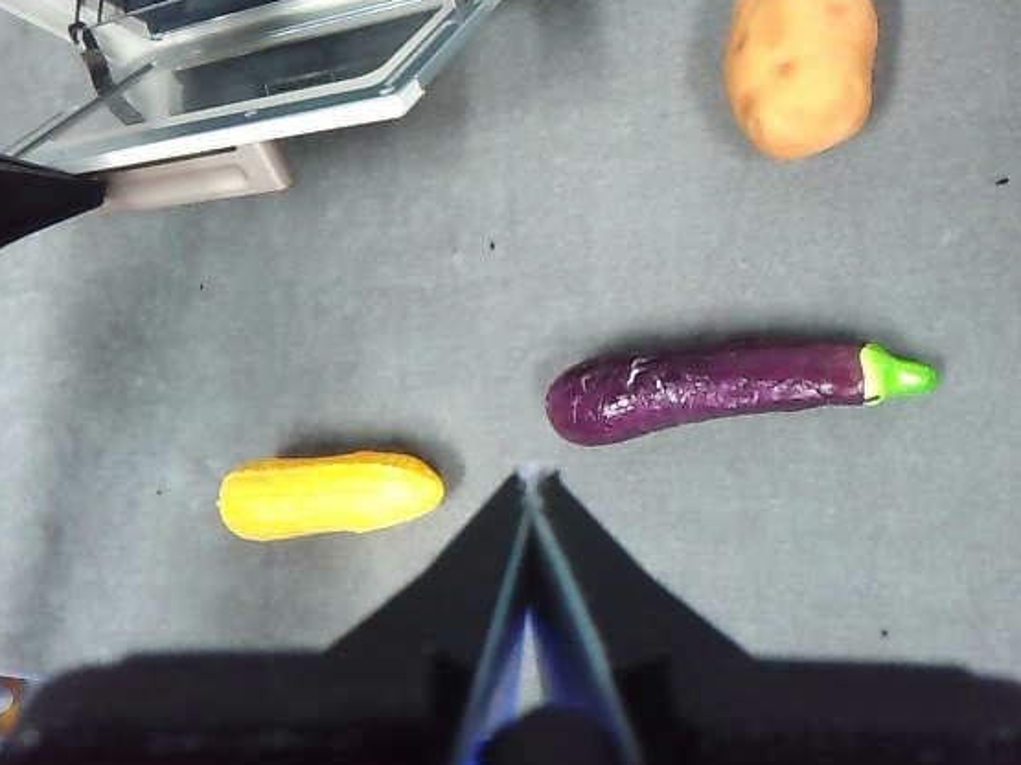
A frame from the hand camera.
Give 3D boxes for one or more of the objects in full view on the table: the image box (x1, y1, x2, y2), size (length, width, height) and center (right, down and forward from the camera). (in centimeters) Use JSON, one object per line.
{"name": "purple eggplant", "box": [546, 338, 936, 445], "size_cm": [16.3, 3.7, 4.2], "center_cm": [9.9, 0.0, 37.4]}
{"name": "yellow corn cob", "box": [217, 452, 443, 541], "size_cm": [12.0, 4.1, 4.5], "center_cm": [-9.4, 6.1, 46.2]}

